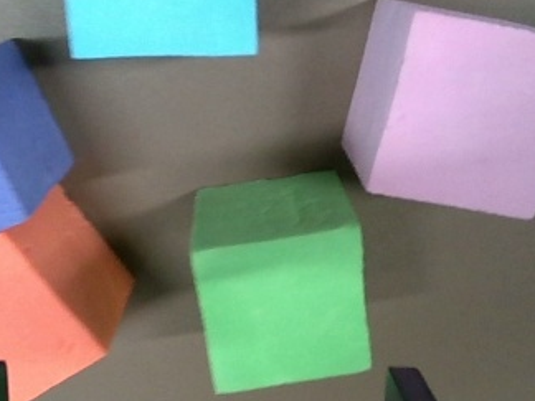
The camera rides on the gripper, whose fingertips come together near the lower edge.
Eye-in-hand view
**How far is the fingertip position from the orange block at pixel (32, 297)?
a) 0.09 metres
b) 0.04 metres
c) 0.03 metres
d) 0.07 metres**
a

**what in-plane offset gets the end effector aligned with the pink block at pixel (466, 99) in the wrist cam view
a) right: 0.08 metres and up: 0.08 metres
b) right: 0.08 metres and down: 0.08 metres
c) left: 0.08 metres and down: 0.08 metres
d) left: 0.08 metres and up: 0.08 metres**
a

**How far from the tips of my gripper is the green block at pixel (278, 261)?
a) 0.05 metres
b) 0.07 metres**
b

**Compute the distance along the gripper's forward axis from the finger tips to the pink block at pixel (466, 99).
a) 0.03 metres
b) 0.05 metres**
b

